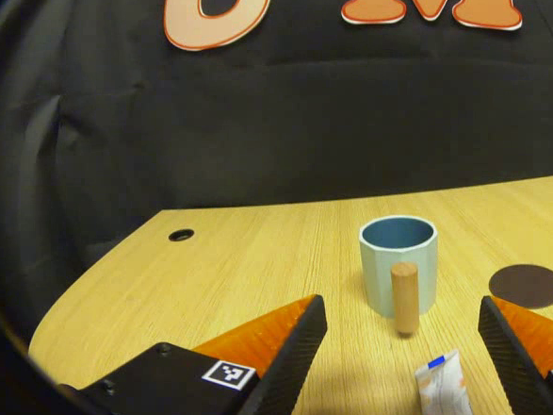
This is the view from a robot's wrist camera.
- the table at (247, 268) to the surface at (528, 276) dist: 40.8 cm
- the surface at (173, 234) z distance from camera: 64.3 cm
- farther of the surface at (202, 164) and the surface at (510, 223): the surface at (202, 164)
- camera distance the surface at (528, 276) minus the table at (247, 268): -20.7 cm
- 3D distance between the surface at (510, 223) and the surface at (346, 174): 35.2 cm
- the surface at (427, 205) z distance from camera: 53.0 cm
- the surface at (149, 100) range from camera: 65.9 cm
